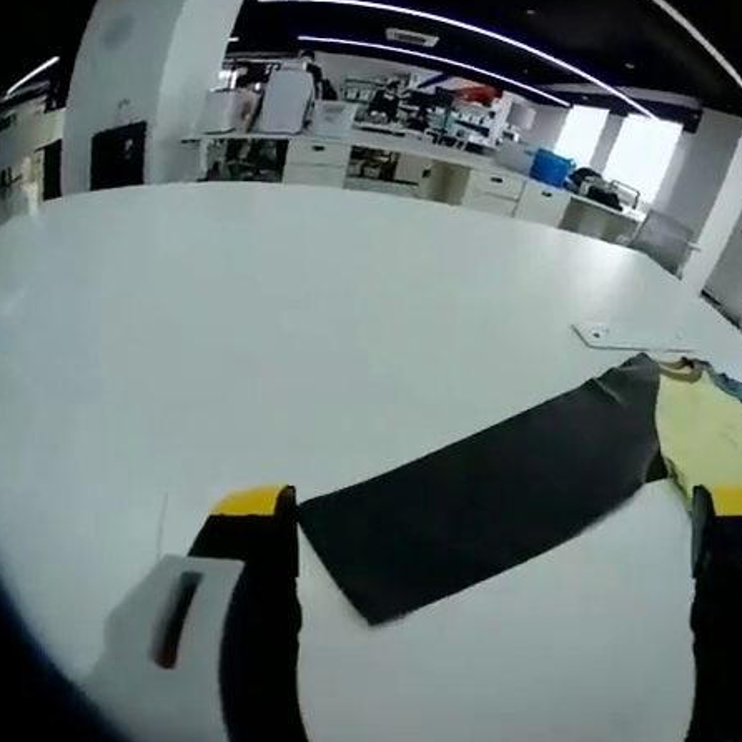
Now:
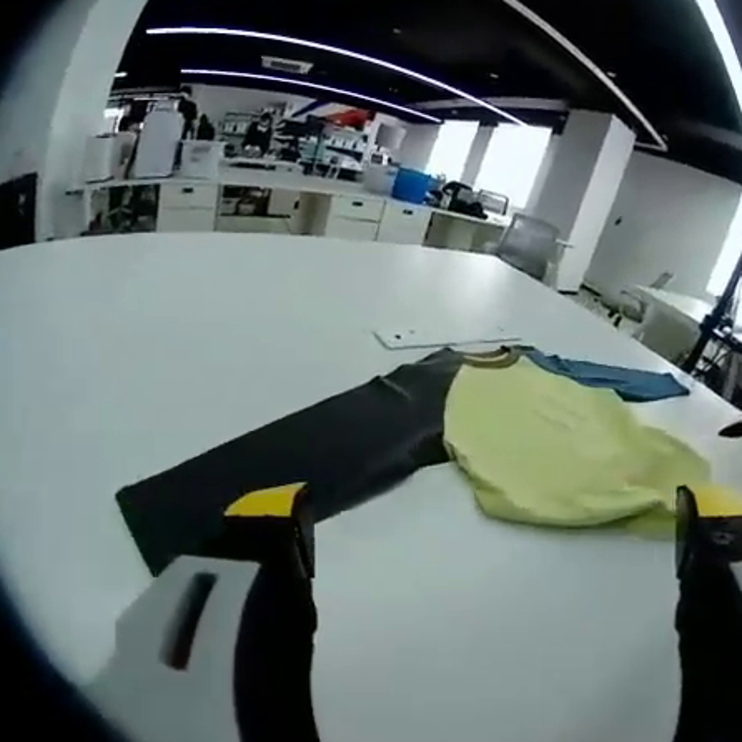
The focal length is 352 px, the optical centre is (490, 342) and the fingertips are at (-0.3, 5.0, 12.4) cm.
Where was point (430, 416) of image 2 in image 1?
[648, 428]
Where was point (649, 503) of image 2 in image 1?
out of view
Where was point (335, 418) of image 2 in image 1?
[561, 421]
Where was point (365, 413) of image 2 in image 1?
[590, 419]
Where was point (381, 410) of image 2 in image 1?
[601, 415]
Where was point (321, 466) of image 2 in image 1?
[557, 472]
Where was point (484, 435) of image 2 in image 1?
[692, 453]
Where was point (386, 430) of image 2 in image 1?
[613, 438]
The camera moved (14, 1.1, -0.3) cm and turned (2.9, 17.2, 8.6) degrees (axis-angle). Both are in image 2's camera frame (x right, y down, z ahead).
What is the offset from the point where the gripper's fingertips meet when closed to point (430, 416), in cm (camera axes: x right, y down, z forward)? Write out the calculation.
Match in image 1: (648, 428)
Lens distortion: too large to triangulate
Depth ≈ 37.9 cm
Right of the camera ≈ -6.7 cm
Down from the camera ≈ 8.2 cm
From the fingertips = (right, down, depth) − fingertips = (-6.7, 8.2, 37.9) − (-0.3, 5.0, 12.4) = (-6.4, 3.2, 25.5) cm
Would closing now pinch that exact spot? no
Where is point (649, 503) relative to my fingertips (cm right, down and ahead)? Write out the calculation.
Match in image 1: out of view, so can't triangulate
Depth ≈ 30.1 cm
Right of the camera ≈ 16.0 cm
Down from the camera ≈ 16.2 cm
From the fingertips = (right, down, depth) − fingertips = (16.0, 16.2, 30.1) − (-0.3, 5.0, 12.4) = (16.3, 11.2, 17.7) cm
Would closing now pinch that exact spot? no
